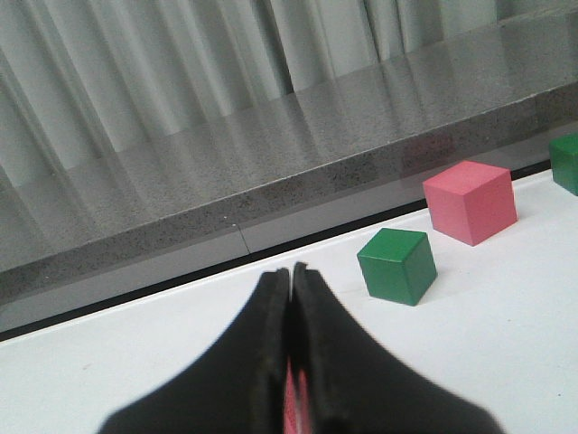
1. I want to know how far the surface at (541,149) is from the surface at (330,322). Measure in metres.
roughly 0.529 metres
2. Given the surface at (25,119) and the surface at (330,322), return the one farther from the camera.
the surface at (25,119)
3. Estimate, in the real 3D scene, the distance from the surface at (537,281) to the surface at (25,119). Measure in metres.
roughly 1.080 metres
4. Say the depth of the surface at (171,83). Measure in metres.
roughly 1.011 metres
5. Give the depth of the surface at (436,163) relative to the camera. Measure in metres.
roughly 0.523 metres
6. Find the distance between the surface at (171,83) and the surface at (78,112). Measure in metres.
roughly 0.233 metres
